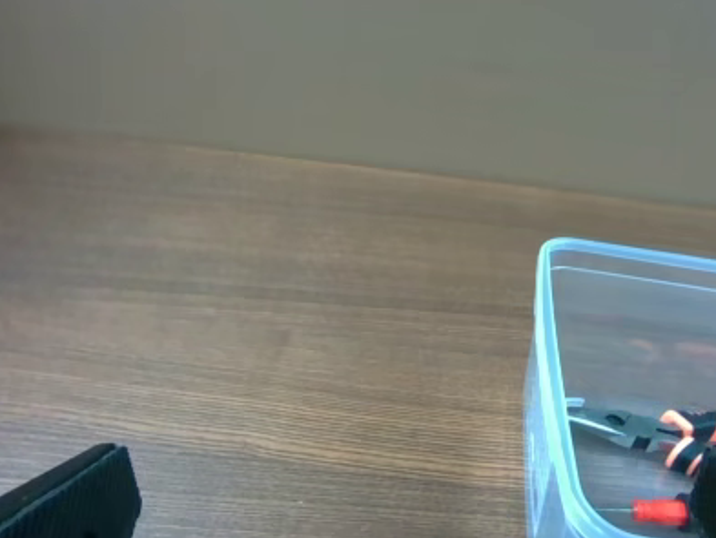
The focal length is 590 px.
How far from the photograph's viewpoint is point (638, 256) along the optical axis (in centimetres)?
31.5

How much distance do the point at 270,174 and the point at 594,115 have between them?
0.328 meters

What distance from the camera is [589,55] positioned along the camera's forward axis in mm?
541

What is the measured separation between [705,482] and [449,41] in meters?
0.531

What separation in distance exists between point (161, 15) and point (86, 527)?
0.590 metres

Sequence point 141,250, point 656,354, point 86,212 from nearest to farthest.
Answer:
point 656,354 → point 141,250 → point 86,212

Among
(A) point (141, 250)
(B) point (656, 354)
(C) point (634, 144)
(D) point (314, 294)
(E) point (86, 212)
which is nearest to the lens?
(B) point (656, 354)

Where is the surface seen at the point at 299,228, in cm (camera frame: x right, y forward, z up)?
(-4.7, 50.6, 3.4)

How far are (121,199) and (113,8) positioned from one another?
0.200 metres

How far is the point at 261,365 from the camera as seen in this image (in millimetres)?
365

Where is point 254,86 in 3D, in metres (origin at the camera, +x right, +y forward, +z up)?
(-0.102, 0.606, 0.183)

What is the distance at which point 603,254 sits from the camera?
315 mm

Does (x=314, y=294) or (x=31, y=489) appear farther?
(x=314, y=294)

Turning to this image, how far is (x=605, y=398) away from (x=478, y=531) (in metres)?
0.131

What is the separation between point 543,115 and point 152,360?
1.403 feet

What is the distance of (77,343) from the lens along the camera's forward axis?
374 millimetres

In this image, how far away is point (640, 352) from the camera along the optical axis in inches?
14.04

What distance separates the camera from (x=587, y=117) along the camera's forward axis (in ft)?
1.874

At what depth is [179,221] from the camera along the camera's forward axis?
50.6 centimetres

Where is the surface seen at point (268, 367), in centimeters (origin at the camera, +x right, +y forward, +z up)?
(-5.2, 36.3, -5.9)

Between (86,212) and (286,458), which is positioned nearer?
(286,458)

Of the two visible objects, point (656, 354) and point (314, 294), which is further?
point (314, 294)

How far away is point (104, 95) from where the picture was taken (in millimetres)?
634
